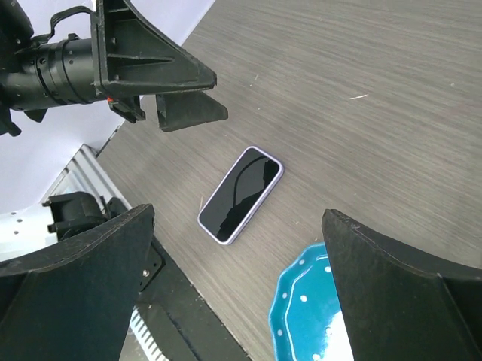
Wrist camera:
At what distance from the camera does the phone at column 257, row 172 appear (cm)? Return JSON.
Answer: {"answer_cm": 44.7}
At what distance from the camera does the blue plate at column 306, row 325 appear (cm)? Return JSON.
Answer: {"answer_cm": 34.8}
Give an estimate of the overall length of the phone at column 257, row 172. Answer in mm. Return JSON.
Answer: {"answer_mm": 151}
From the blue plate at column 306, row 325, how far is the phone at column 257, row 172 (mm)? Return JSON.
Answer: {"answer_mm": 216}
